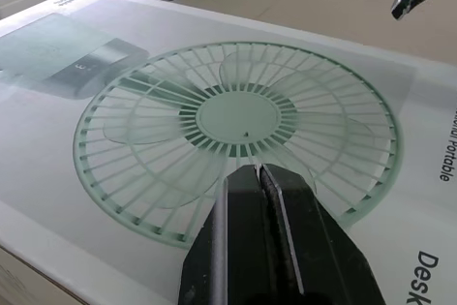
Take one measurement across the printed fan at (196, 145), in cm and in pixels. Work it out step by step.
Real size ≈ 10.6 cm
Endpoints: (74, 161), (394, 120)
Size in pixels = √((394 − 74)² + (161 − 120)²) = 323 px
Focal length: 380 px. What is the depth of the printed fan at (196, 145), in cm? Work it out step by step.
Distance = focal length × real size ÷ size in pixels = 380 × 10.6 ÷ 323 = 12.5 cm
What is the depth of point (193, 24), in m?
0.188
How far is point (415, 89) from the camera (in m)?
0.145
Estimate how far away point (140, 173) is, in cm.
11.3
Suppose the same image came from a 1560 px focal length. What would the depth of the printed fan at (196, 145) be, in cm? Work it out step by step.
Distance = focal length × real size ÷ size in pixels = 1560 × 10.6 ÷ 323 = 51.2 cm
